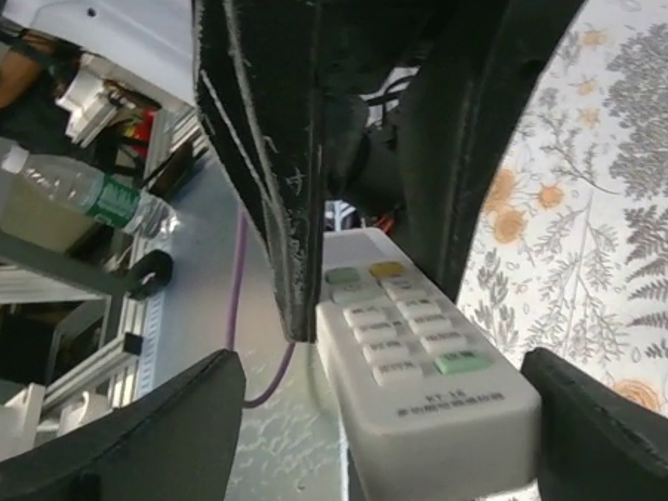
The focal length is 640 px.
1. How far is the surface at <427, 233> away from the remote control at <419, 405> in metres? Digits only.
0.083
2. Which is nearer to us in this shot, the remote control at <419, 405> or the surface at <372, 108>?
remote control at <419, 405>
3. distance camera the surface at <120, 193>
Measure in metres. Digits only.
0.909
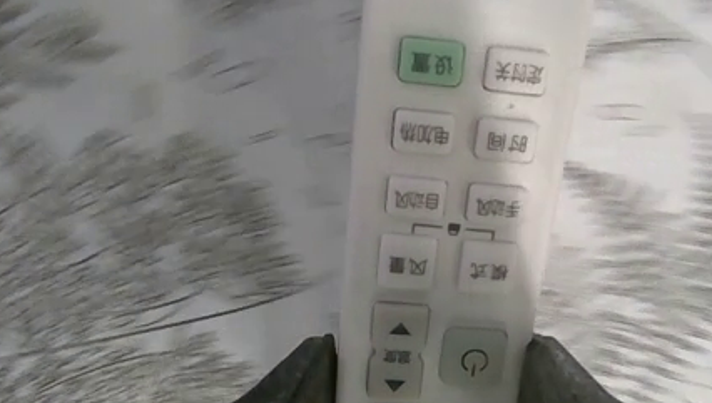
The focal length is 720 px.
4. How far is the surface at <228, 111> away from the surface at <602, 216> in metres? Digits only.
0.095
5. Which is nearer to us in this shot, the surface at <602, 216> or the remote control at <465, 154>?
remote control at <465, 154>
6. distance camera the surface at <228, 111>
Measure in metres. Digits only.
0.162
